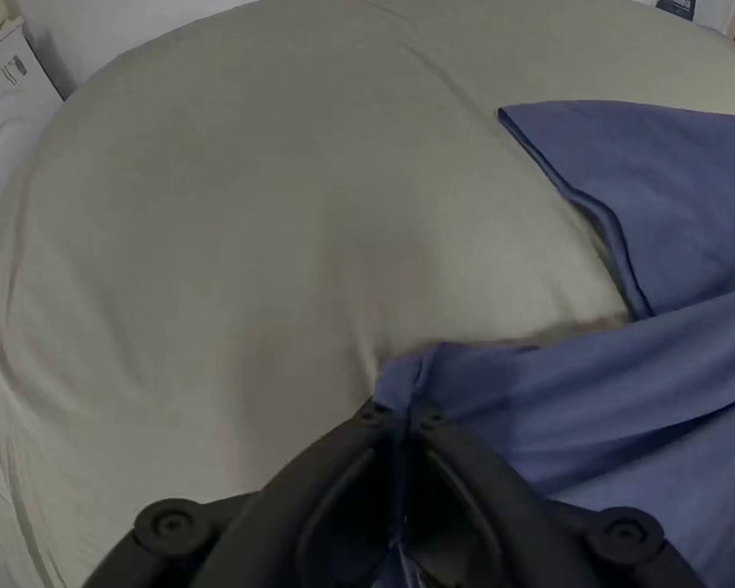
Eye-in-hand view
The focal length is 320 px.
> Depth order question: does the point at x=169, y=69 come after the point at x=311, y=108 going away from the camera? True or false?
True
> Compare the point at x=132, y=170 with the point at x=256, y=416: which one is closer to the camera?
point at x=256, y=416
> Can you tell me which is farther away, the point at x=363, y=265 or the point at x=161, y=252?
point at x=161, y=252
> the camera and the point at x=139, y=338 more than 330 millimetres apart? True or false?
False
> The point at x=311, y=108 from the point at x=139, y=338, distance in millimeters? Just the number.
176
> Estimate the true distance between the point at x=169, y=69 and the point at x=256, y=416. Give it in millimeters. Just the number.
477
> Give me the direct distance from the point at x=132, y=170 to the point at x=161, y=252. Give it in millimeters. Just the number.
118
